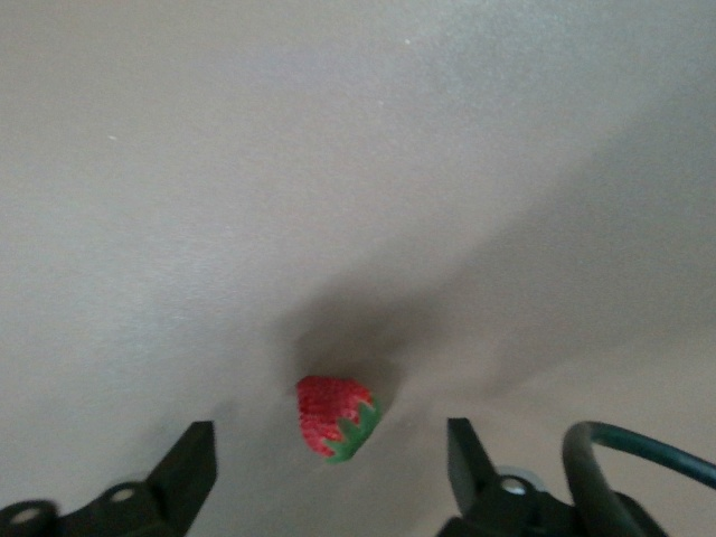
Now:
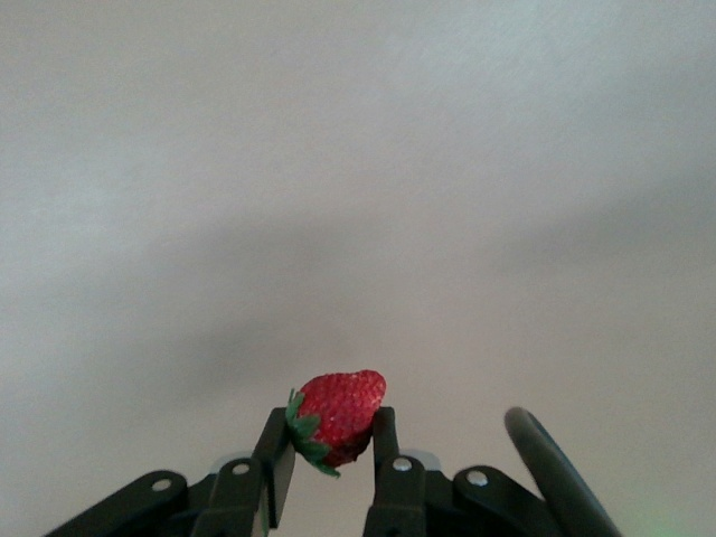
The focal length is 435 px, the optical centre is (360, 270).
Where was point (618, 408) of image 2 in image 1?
out of view
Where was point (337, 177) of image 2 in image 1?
out of view
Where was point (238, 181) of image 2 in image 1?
out of view
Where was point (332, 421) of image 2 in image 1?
moved
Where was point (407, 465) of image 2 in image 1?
on the gripper
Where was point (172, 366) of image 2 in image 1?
[456, 387]
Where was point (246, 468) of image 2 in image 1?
on the gripper
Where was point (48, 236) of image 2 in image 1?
[150, 199]
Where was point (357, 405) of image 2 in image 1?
moved
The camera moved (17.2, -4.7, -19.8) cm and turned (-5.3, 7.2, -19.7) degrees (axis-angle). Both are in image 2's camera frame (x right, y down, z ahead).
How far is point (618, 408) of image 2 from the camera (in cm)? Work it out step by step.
In image 1: out of view, so can't triangulate
Estimated depth ≈ 39.6 cm
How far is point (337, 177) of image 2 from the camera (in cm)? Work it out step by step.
In image 1: out of view, so can't triangulate
Estimated depth ≈ 34.2 cm
